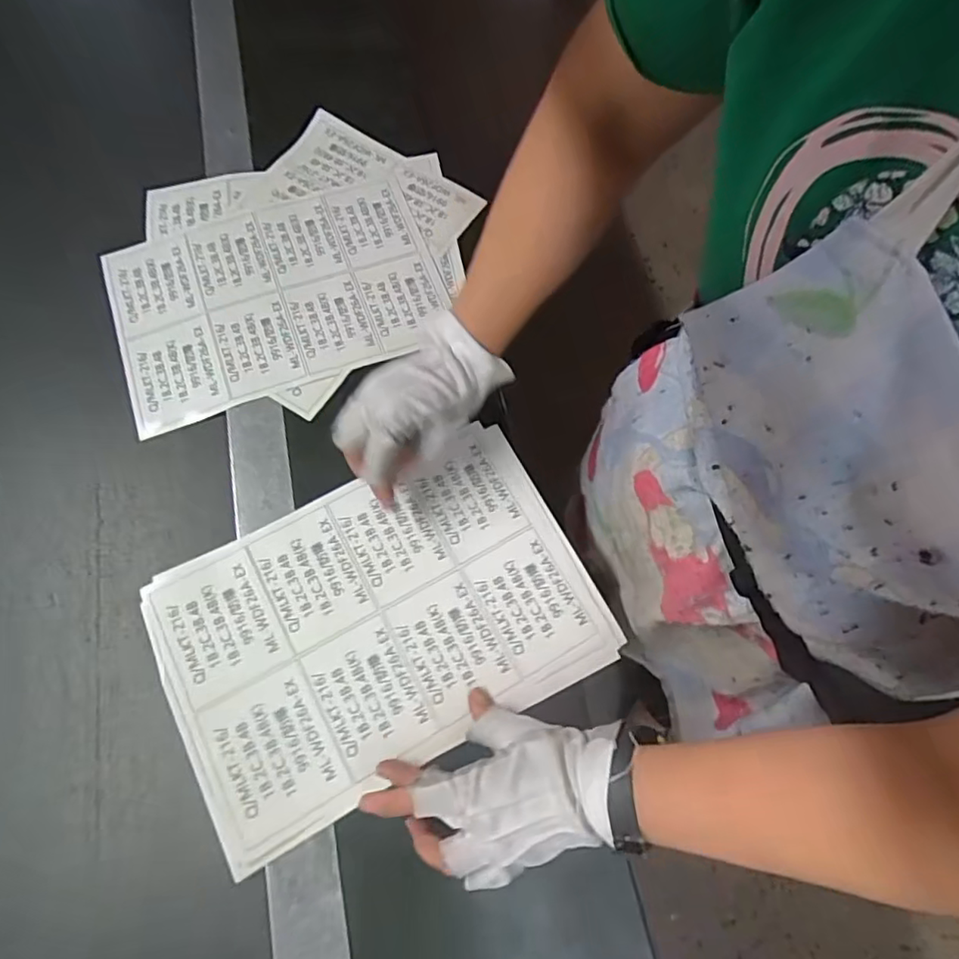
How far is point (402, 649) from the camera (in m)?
0.452
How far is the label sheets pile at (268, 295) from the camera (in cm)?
57.3
